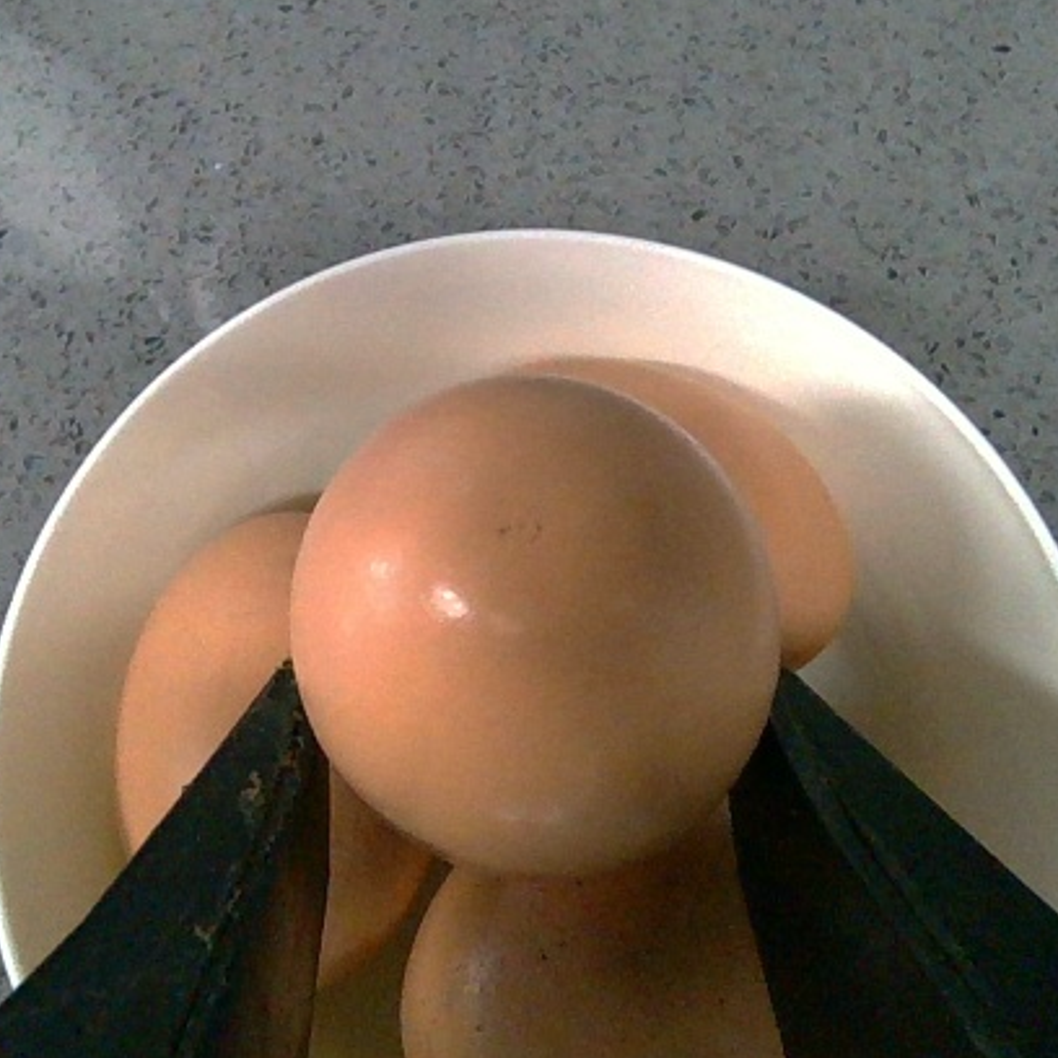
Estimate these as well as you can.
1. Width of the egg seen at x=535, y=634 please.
1.5 inches.
